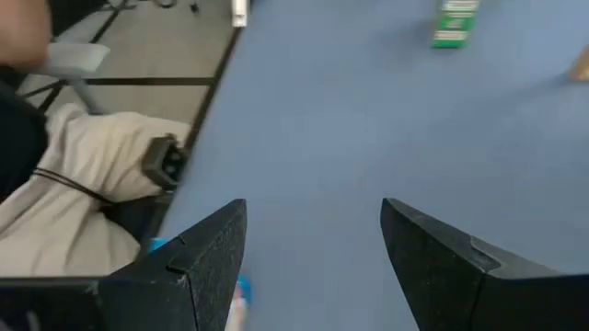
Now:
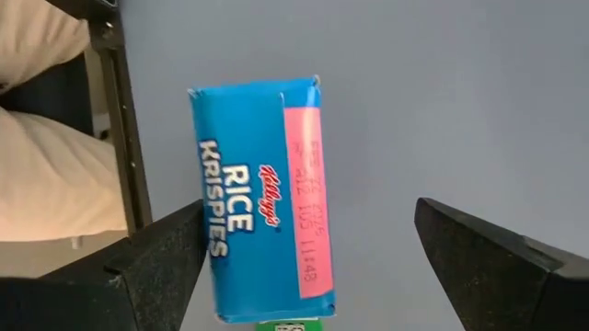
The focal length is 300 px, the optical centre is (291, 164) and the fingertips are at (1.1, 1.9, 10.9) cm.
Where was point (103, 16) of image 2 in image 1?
[168, 187]
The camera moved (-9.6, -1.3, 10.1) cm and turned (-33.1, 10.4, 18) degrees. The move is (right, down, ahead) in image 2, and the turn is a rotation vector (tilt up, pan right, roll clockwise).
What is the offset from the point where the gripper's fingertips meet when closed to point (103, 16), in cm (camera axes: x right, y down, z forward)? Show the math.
In image 1: (168, 187)
Lens distortion: small, but the parallax is too slight for a reliable depth
Depth by eye ≈ 19.8 cm
Right of the camera ≈ -12.6 cm
Down from the camera ≈ -9.9 cm
Offset = (right, down, depth) - fingertips = (-12.6, -9.9, 19.8) - (1.1, 1.9, 10.9) = (-13.7, -11.8, 8.9) cm
Between the fingers? no
